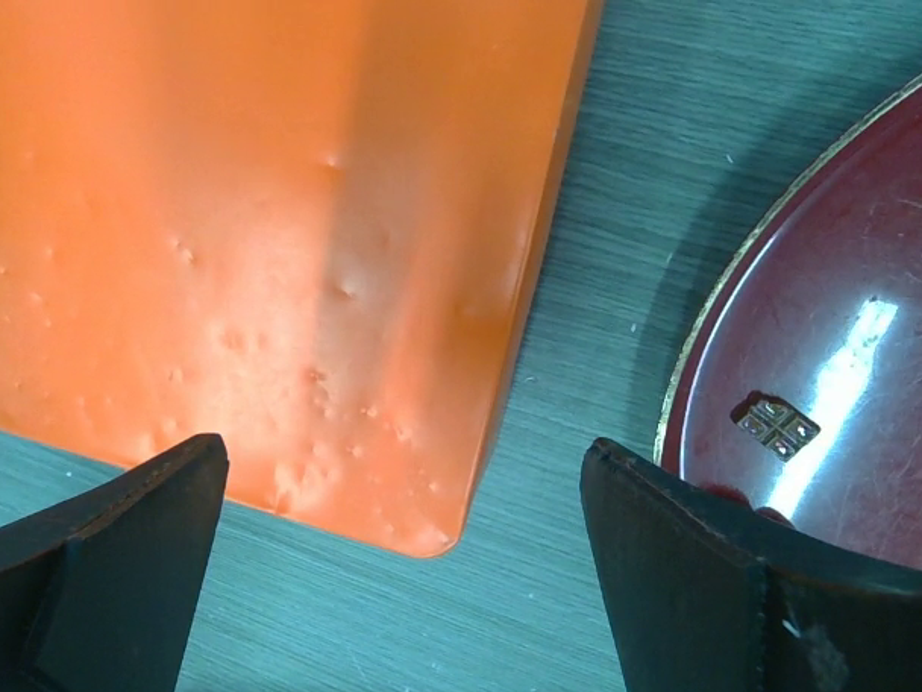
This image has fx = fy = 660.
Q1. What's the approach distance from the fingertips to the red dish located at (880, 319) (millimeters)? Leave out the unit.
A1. 65

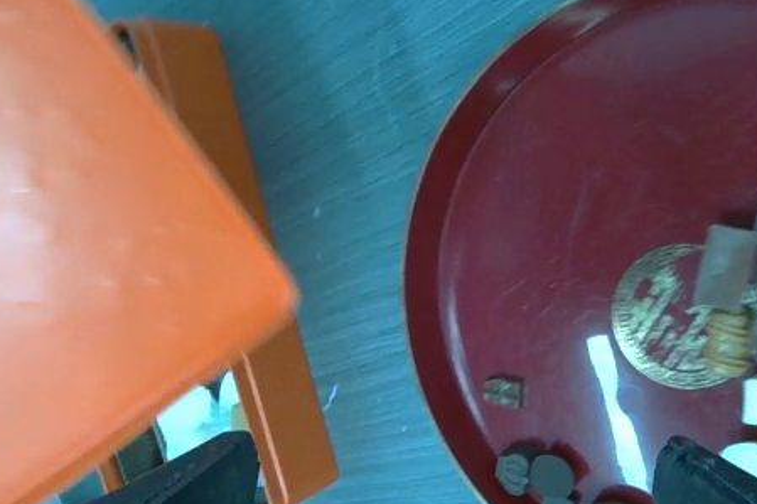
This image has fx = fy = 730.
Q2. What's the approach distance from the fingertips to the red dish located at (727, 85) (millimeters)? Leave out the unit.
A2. 208

